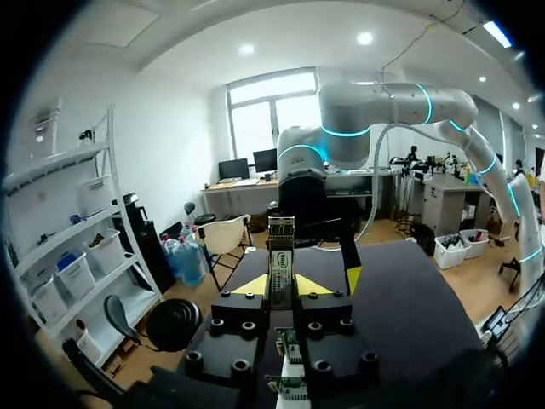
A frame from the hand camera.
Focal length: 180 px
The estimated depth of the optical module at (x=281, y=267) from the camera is 0.10 m.
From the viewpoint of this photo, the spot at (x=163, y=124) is 1.84 m away.
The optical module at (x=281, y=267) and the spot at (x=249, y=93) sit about 3.43 m from each other.
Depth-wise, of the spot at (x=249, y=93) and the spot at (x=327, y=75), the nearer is the spot at (x=327, y=75).
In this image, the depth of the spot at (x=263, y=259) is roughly 0.64 m.
